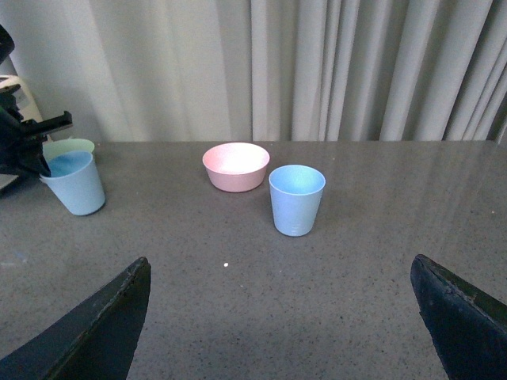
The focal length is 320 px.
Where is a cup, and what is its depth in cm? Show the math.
Position in the image: (296, 185)
Edges: (297, 165), (297, 236)
Apparent span = 236 - 165 = 71 px
Real span: about 10.6 cm
Depth = focal length * real span / apparent span = 320 * 10.6 / 71 = 47.8 cm
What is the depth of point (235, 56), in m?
0.63
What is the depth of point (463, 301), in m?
0.08
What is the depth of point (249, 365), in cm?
30.2
